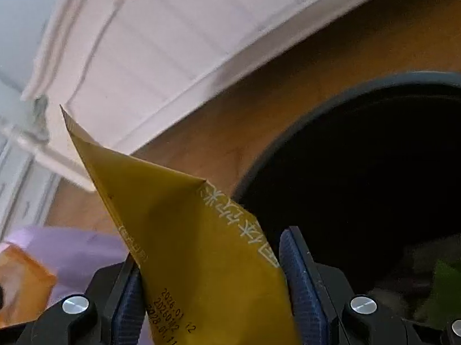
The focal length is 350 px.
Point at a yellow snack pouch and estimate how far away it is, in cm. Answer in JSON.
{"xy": [212, 288], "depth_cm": 9.7}
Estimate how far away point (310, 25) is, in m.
0.875
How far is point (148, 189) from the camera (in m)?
0.103
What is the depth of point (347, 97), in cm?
26.1
